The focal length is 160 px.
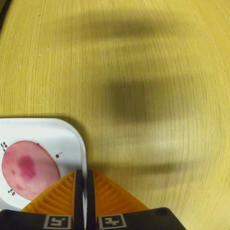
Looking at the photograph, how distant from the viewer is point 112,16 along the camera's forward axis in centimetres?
16.0

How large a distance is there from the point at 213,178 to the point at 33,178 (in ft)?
0.648

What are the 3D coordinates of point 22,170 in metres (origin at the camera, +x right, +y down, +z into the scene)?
(-0.101, 0.075, 0.155)

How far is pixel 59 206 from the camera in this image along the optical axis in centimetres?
8.4

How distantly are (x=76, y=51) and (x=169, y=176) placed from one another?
181mm

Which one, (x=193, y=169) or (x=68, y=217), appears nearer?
(x=68, y=217)

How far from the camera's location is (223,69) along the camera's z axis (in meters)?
0.143

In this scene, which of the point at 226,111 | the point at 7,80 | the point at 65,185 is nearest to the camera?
the point at 65,185

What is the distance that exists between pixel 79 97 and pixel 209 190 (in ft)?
0.618

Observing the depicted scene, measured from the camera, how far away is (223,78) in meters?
0.143

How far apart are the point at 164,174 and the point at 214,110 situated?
87 mm

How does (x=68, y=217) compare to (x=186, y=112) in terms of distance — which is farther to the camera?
(x=186, y=112)

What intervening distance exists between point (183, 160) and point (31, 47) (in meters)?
0.232

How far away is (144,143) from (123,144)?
0.020m

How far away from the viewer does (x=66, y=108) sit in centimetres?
16.3

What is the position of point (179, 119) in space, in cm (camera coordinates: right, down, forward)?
(6.2, 0.5, 14.9)

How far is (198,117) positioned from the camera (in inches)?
5.77

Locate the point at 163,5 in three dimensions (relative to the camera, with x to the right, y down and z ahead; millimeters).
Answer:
(68, -152, 152)

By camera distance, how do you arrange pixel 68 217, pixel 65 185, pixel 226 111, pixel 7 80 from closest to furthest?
pixel 68 217
pixel 65 185
pixel 226 111
pixel 7 80

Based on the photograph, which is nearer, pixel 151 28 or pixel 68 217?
pixel 68 217

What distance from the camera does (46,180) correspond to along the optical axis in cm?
15.4

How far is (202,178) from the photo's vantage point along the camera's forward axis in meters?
0.143

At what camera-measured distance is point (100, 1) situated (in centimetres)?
16.2
